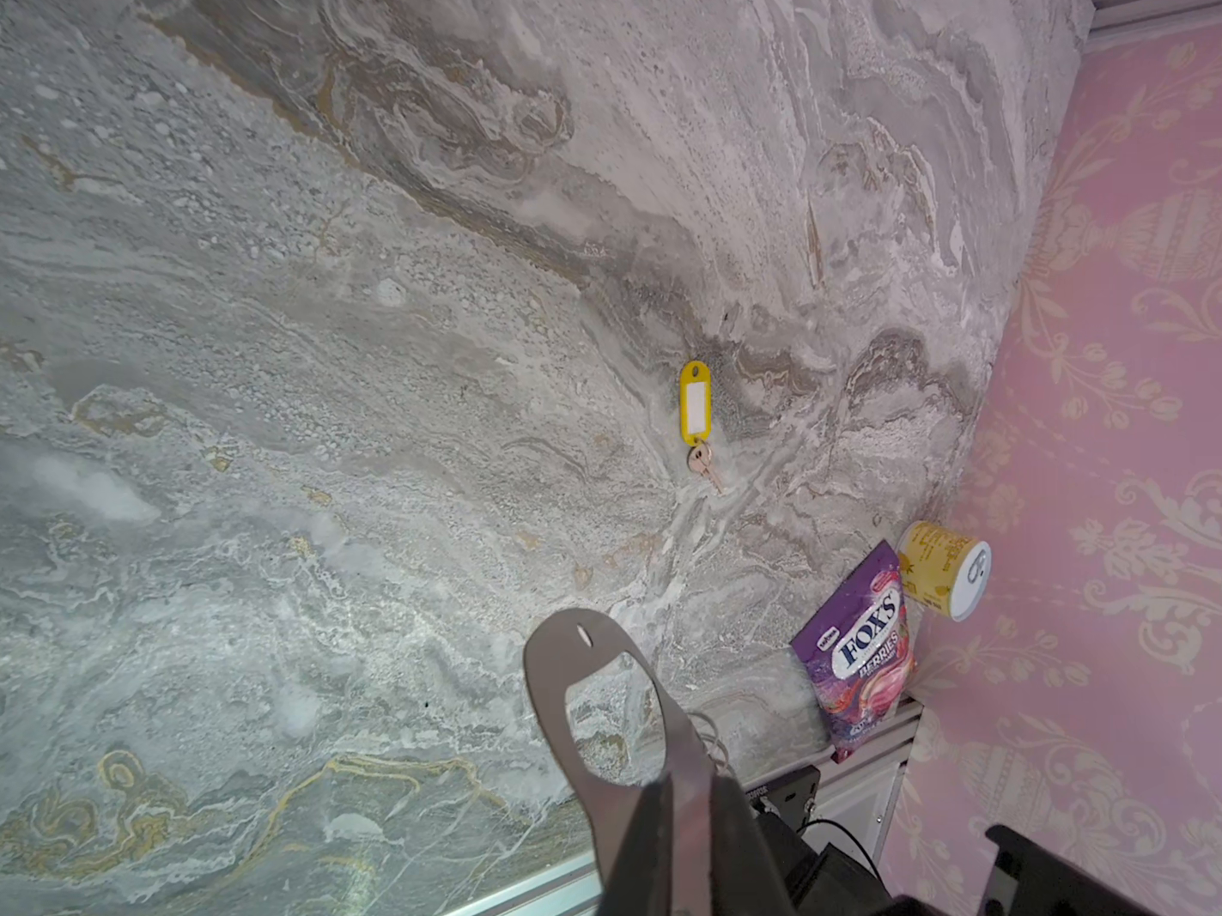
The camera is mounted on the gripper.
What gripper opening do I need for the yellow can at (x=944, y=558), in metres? 0.086
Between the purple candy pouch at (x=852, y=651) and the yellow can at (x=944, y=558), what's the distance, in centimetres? 11.9
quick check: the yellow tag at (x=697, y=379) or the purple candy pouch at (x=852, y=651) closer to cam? yellow tag
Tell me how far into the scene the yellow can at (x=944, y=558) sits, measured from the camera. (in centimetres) 53.2
